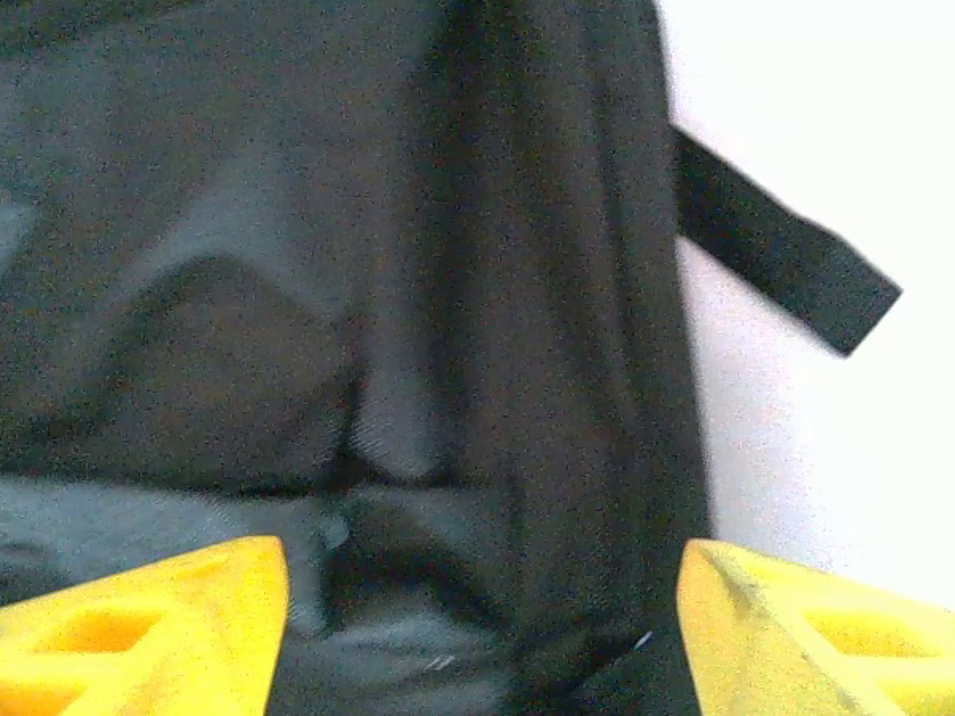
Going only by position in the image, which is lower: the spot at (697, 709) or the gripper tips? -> In the image, the spot at (697, 709) appears lower than the gripper tips.
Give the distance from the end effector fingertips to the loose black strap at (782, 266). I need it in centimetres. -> It measures 14.5 centimetres.
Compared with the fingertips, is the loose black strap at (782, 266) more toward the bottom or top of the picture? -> The loose black strap at (782, 266) is closer to the top edge than the fingertips.
